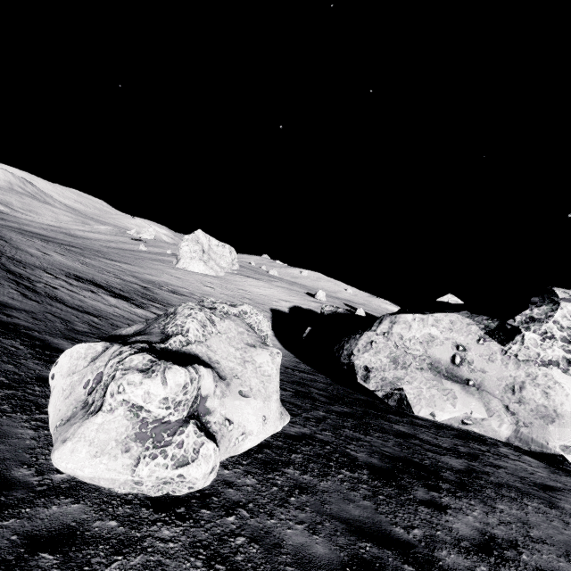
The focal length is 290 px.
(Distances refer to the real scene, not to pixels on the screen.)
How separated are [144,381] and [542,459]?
15.9 m

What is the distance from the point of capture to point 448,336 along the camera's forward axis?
533 inches

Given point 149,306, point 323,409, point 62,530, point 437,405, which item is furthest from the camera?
point 149,306

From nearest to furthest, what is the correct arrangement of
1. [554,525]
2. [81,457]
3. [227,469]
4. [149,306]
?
1. [81,457]
2. [227,469]
3. [554,525]
4. [149,306]

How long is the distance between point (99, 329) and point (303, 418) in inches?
351

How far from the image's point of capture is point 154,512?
370 centimetres

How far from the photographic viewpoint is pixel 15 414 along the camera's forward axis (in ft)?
15.2

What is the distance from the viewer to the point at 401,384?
509 inches

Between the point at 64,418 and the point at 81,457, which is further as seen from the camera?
the point at 64,418

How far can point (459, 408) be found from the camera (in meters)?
11.8

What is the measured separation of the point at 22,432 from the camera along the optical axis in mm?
4285

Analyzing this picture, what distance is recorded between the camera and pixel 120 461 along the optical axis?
11.7 ft

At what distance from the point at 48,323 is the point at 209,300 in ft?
20.1

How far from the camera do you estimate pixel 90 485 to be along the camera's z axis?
3.76m

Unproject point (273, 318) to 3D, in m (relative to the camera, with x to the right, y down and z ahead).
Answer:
(-1.47, 4.08, 34.78)

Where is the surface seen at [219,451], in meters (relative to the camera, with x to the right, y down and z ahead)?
(-0.94, 2.36, 4.04)

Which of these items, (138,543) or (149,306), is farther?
(149,306)

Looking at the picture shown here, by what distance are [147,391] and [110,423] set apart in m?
0.66

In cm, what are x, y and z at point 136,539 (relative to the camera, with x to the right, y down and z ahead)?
(-170, 288, 324)

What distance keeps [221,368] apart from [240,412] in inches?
40.3

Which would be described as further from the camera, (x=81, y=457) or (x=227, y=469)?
(x=227, y=469)

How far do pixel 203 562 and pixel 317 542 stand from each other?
173 cm

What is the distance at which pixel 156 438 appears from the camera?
3.81m
